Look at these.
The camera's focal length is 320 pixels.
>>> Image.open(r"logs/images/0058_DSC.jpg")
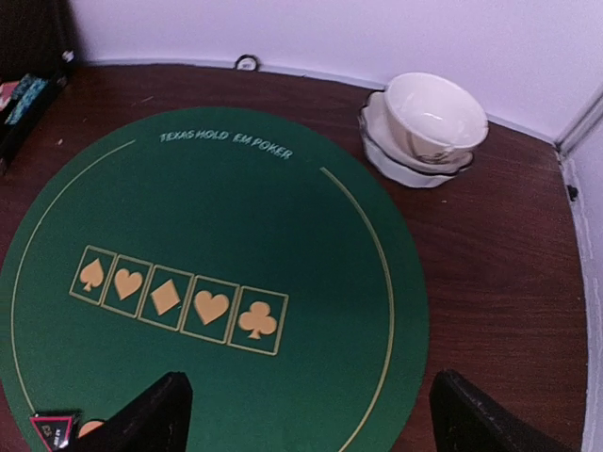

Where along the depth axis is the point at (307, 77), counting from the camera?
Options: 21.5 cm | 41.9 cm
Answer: 41.9 cm
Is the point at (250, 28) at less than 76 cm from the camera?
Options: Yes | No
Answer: Yes
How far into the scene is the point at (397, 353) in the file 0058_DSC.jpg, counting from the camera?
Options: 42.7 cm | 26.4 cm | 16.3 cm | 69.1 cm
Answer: 26.4 cm
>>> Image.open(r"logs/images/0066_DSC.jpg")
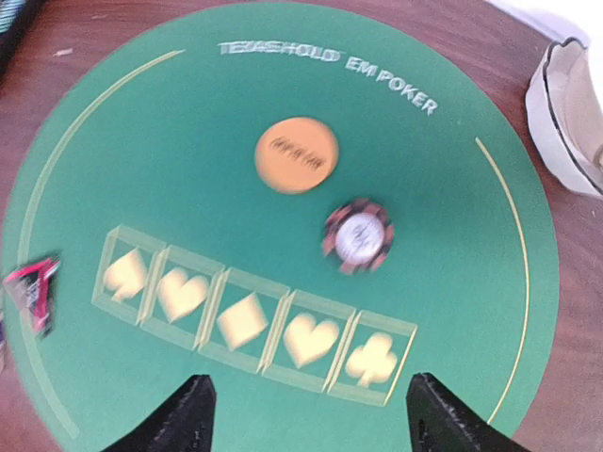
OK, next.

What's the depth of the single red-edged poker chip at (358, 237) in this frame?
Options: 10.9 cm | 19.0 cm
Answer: 19.0 cm
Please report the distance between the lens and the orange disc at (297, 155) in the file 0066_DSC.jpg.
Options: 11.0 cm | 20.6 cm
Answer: 20.6 cm
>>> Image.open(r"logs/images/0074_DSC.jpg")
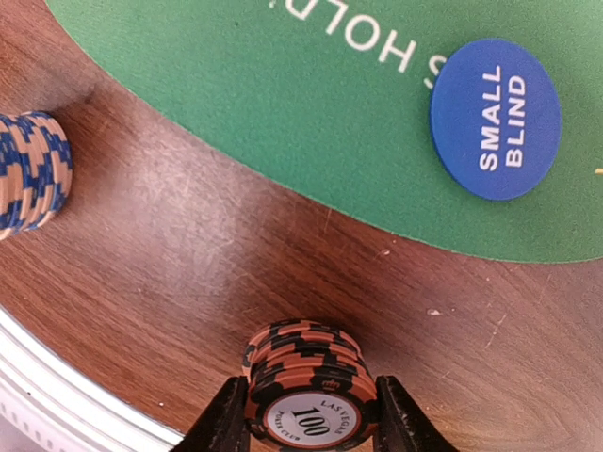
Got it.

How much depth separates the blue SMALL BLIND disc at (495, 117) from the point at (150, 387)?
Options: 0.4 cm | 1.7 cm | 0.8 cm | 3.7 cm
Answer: 3.7 cm
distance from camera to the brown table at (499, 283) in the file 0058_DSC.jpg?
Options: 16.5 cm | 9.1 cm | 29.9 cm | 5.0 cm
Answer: 29.9 cm
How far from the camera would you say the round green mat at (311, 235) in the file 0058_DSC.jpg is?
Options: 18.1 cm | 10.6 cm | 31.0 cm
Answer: 31.0 cm
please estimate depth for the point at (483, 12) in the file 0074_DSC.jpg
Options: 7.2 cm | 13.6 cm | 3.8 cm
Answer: 7.2 cm
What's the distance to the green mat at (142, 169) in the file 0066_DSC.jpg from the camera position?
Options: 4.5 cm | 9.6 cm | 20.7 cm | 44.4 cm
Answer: 20.7 cm
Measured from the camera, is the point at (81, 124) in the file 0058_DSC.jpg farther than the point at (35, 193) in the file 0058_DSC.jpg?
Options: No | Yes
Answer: Yes
